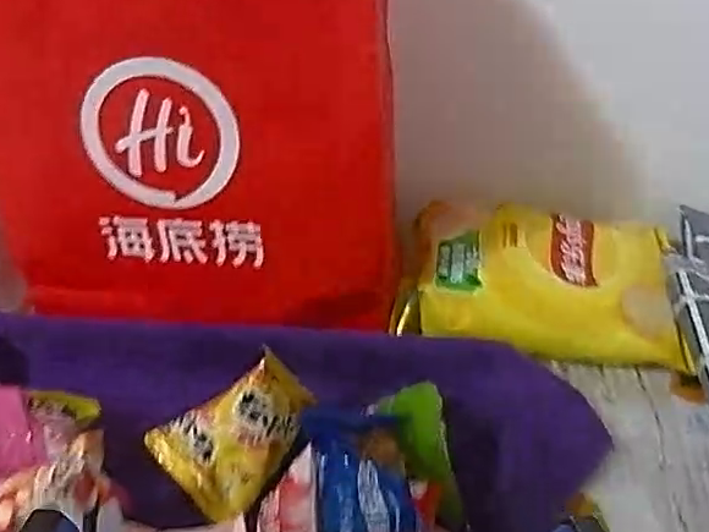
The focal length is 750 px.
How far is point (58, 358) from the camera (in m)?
0.448
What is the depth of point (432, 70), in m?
0.450
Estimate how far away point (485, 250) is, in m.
0.437
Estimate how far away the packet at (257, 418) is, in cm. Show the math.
Actual size ≈ 8.0 cm
Opposite edges: (180, 486), (299, 382)
Apparent size = sqrt((299 - 180)^2 + (486 - 382)^2) = 158 px
Distance = focal length * actual size / apparent size = 750 * 8.0 / 158 = 38.0 cm
